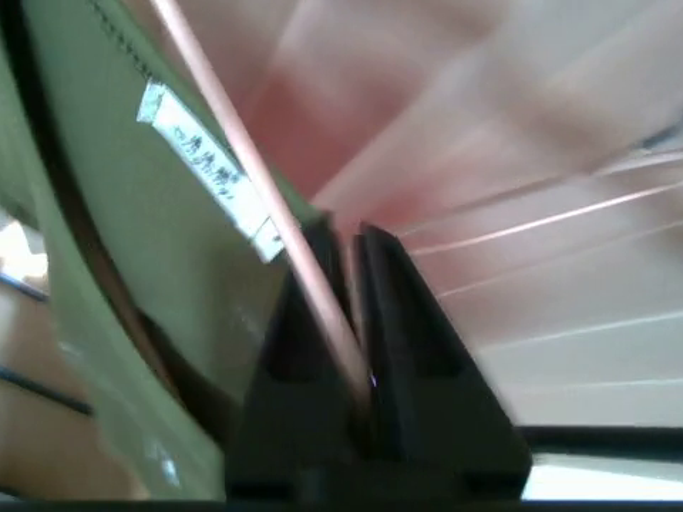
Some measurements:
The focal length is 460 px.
The distance from the camera to the spot at pixel (515, 198) is 0.49 m.
The distance from the camera to the spot at pixel (34, 296) exceeds that to the spot at pixel (618, 194) by 0.44 m.
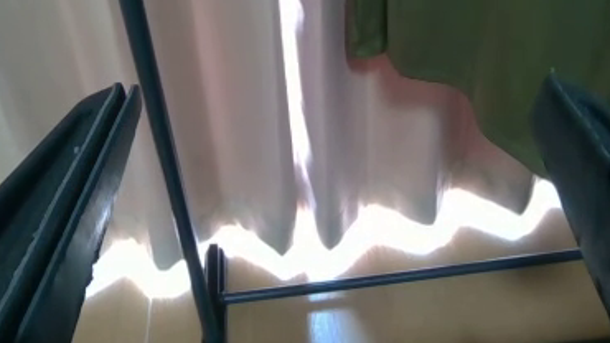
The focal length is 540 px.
The distance from the camera to the spot at pixel (421, 243) is 0.99 m.
